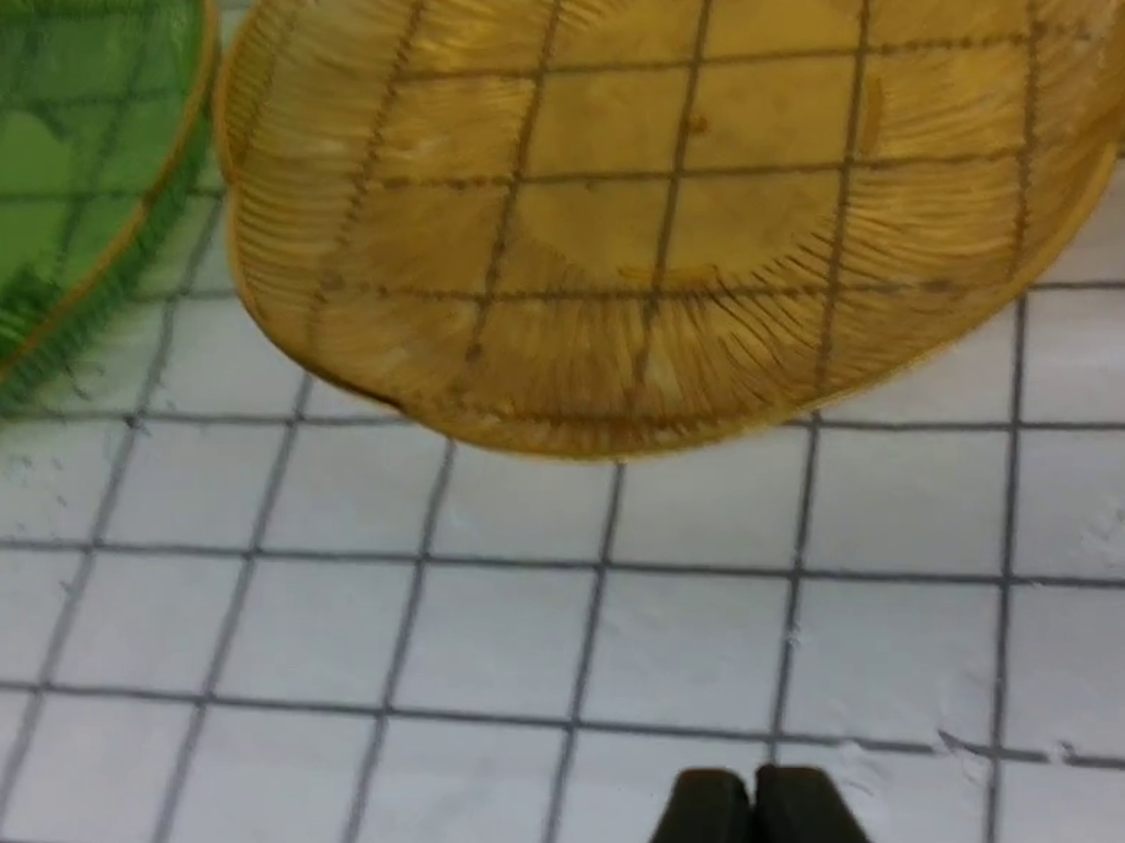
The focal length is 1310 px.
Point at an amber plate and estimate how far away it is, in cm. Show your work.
Pixel: (586, 301)
Endpoints: (227, 220), (1083, 220)
Span in the image = 1083 - 227 = 856 px
Actual span ≈ 22.2 cm
Distance from the camera = focal length · actual span / span in the image = 1310 · 22.2 / 856 = 34.0 cm
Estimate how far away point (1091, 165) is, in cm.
30.3
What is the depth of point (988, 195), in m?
0.342
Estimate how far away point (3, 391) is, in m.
0.349
